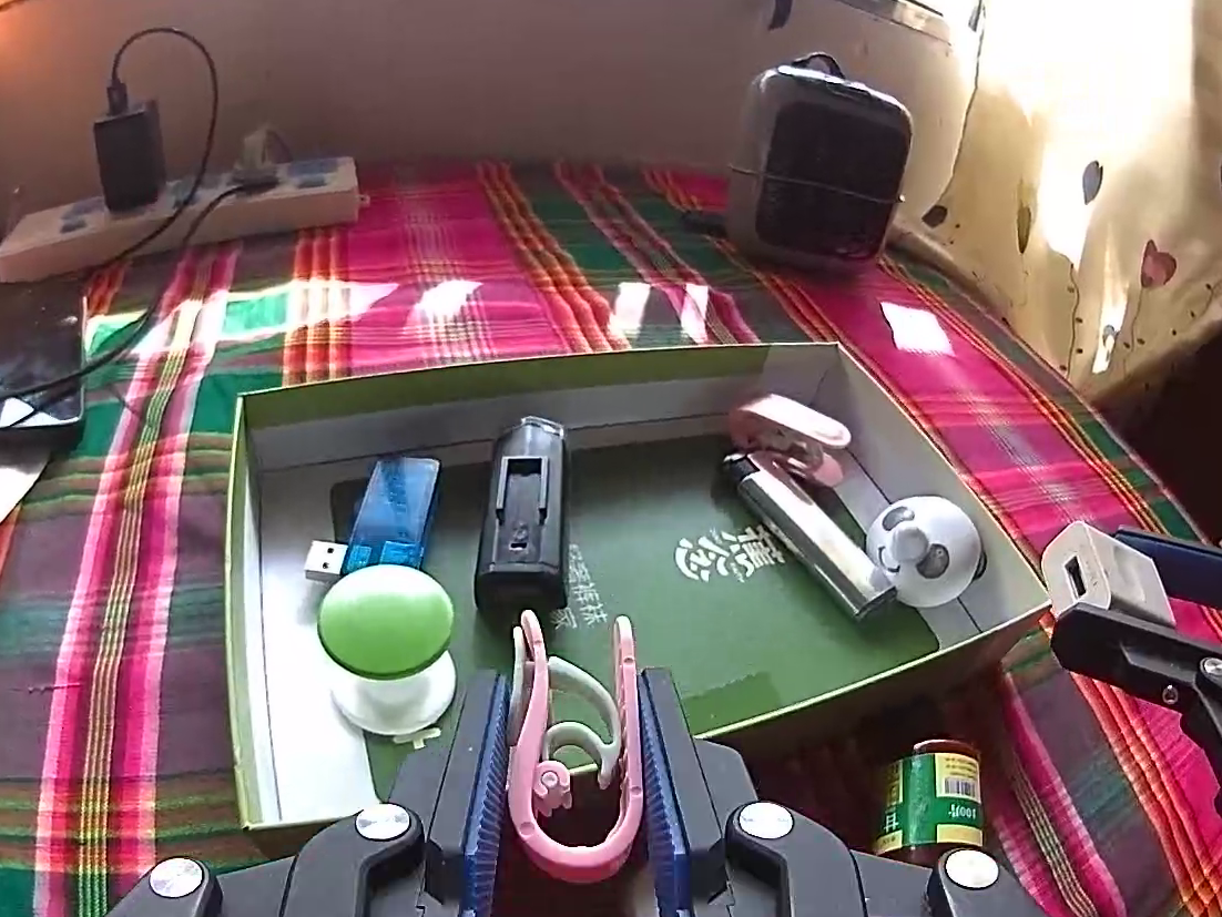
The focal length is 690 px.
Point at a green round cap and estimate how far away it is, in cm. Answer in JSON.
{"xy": [384, 619], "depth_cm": 15.9}
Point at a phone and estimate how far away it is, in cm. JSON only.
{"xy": [20, 338], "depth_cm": 24.9}
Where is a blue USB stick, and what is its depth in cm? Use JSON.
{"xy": [396, 513], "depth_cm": 20.5}
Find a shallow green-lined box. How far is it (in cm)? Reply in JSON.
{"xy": [772, 669], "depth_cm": 20.0}
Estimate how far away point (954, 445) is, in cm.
30.3
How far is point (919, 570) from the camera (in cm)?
21.3
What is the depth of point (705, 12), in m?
0.45
